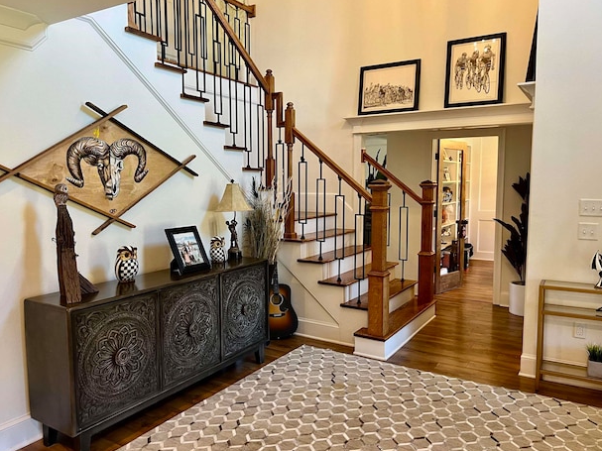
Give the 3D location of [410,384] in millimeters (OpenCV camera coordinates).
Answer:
(786, 1144, 3194)

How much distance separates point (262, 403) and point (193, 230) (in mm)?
1330

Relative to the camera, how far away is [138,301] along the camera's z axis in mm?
2575

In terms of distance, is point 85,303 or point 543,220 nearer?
point 85,303

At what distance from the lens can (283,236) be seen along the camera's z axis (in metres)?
4.23

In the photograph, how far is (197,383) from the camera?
10.7 ft

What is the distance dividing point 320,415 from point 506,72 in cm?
370

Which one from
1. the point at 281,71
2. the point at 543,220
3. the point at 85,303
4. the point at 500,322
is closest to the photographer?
the point at 85,303

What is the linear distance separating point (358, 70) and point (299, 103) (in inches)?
34.2

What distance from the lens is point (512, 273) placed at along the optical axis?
5.42 metres

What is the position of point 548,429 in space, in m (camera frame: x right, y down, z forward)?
(1.46, 1.20, 2.61)

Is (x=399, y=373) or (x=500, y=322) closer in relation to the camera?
(x=399, y=373)

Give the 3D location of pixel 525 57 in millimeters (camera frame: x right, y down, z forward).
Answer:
(2183, -1633, 4314)

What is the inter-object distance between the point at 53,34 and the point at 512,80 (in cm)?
398

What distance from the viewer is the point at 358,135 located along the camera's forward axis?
5.26 meters

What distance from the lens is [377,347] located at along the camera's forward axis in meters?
3.67

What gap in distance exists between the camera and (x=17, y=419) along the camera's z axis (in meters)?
2.44

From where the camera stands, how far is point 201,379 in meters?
3.04

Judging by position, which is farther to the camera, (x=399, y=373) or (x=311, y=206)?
(x=311, y=206)

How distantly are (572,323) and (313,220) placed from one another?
8.31ft

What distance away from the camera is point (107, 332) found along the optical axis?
239cm

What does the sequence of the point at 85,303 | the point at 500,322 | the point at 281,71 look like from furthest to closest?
the point at 281,71, the point at 500,322, the point at 85,303

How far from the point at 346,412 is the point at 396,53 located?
3881 mm
